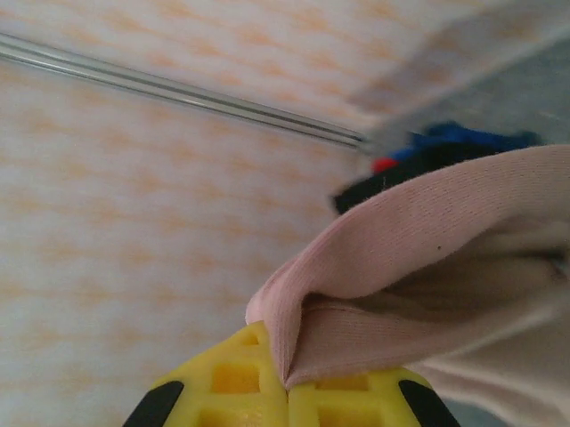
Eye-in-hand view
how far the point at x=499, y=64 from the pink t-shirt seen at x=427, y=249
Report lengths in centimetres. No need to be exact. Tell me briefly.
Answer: 58 centimetres or so.
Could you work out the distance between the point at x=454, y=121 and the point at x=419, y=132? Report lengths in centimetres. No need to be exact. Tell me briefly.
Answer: Close to 8 centimetres.
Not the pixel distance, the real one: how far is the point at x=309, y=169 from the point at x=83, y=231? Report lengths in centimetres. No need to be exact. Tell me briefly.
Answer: Roughly 48 centimetres in a straight line.
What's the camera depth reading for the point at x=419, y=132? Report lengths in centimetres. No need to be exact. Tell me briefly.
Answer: 66 centimetres from the camera.
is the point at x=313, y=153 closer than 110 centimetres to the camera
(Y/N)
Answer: Y
